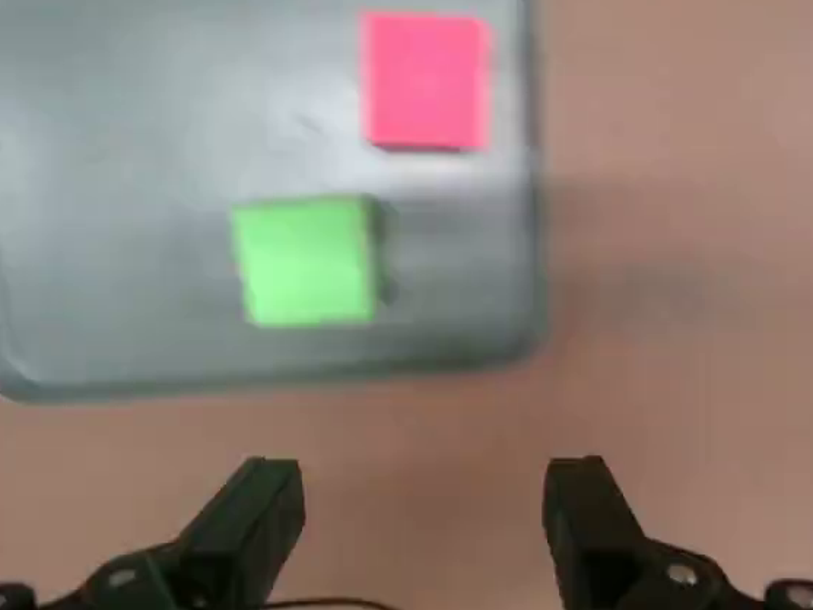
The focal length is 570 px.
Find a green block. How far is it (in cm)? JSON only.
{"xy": [305, 257], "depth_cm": 28.9}
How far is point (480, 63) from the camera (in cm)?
27.3
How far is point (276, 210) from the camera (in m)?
0.284
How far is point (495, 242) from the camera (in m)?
0.355
